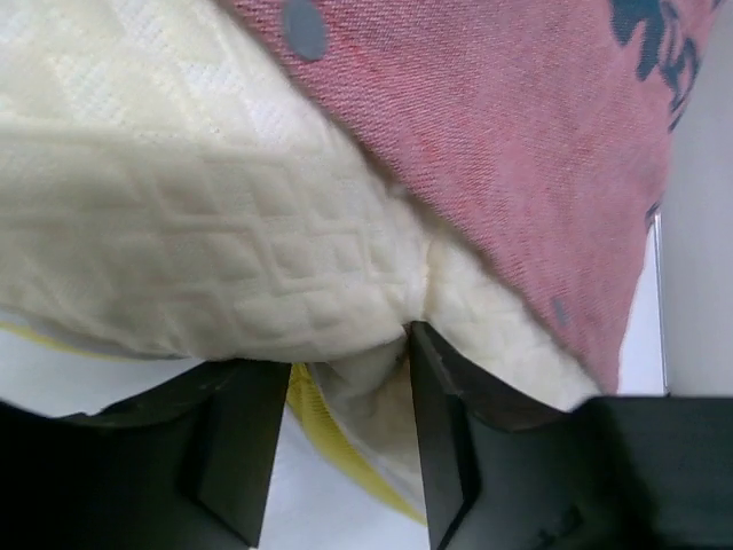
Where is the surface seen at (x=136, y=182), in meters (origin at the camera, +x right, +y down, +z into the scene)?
(-0.041, -0.017, 0.080)

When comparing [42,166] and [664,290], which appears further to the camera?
[664,290]

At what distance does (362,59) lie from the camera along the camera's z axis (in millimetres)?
110

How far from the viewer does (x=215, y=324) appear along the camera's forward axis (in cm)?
9.6

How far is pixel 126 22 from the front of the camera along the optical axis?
0.082 m

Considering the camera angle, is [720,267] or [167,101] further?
[720,267]

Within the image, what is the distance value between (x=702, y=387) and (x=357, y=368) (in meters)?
0.652

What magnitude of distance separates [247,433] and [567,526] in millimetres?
76

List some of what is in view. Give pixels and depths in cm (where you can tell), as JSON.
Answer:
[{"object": "pillow", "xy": [173, 229], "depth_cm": 8.6}, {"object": "pillowcase", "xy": [493, 150]}]

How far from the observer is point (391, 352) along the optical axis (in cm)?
13.0

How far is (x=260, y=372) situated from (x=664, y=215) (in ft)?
2.141

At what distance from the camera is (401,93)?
0.389ft

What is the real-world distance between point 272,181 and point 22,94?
4.4cm

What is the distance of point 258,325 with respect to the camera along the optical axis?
0.099 m

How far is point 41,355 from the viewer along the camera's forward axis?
154 mm

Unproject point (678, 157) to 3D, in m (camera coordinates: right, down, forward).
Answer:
(0.407, -0.153, 0.574)

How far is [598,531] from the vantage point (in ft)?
0.114

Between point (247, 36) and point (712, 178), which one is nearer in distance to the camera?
point (247, 36)
